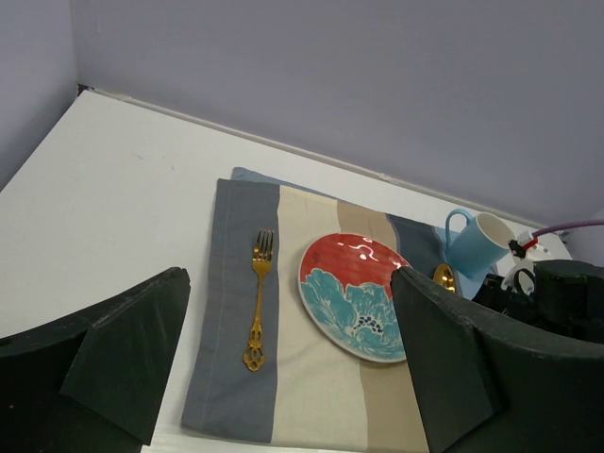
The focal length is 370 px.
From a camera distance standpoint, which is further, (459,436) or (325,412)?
(325,412)

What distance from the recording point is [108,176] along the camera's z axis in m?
0.528

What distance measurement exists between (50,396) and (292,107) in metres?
0.673

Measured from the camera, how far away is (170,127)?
2.137 feet

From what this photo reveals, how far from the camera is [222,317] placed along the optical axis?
1.445ft

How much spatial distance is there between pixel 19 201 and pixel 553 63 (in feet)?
2.780

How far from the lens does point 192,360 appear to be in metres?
0.400

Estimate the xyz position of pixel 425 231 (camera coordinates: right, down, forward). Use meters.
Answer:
(0.232, 0.000, 0.710)

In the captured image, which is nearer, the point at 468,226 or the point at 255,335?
the point at 255,335

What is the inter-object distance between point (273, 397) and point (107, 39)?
600mm

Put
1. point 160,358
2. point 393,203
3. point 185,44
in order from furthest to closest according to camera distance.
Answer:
point 393,203, point 185,44, point 160,358

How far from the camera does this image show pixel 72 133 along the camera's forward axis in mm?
558

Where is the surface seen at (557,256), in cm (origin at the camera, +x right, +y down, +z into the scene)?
(58.8, 5.7, 85.2)

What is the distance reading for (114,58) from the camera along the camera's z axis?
613mm

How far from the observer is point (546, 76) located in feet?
2.144

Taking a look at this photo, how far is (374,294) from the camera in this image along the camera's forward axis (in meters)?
0.555

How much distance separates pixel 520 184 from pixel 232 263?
27.78 inches

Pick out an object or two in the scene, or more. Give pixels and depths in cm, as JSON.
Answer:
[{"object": "placemat", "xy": [231, 312], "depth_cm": 45.0}]
